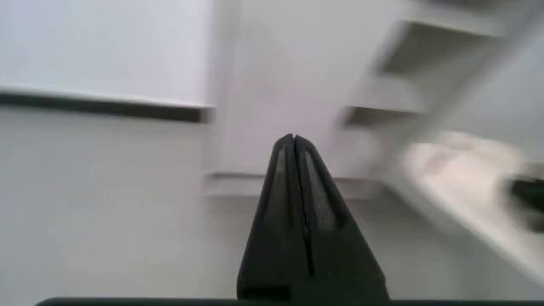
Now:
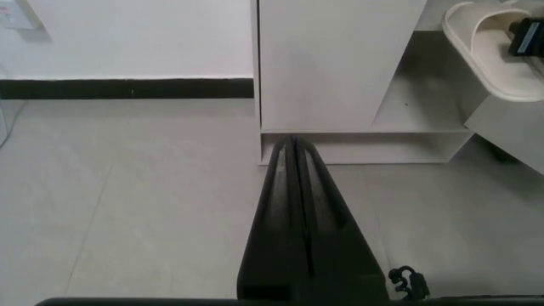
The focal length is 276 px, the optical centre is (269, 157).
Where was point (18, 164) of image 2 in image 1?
out of view
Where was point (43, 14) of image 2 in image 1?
out of view
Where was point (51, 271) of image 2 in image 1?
out of view
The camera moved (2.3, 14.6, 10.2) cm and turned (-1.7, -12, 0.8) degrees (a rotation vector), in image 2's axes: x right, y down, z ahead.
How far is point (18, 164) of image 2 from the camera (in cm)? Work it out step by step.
In image 1: out of view, so can't triangulate
Depth by eye ≈ 76.0 cm
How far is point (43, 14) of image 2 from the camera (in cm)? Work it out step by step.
In image 1: out of view, so can't triangulate
Depth by eye ≈ 70.0 cm
